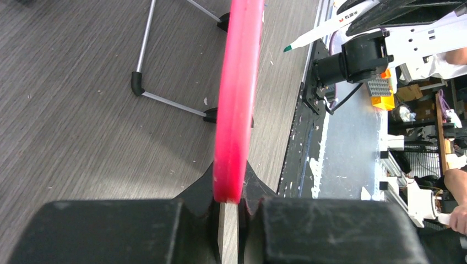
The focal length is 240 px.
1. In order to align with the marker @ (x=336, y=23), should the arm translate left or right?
Right.
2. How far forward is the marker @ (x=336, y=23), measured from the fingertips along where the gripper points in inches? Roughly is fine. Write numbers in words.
Four inches.
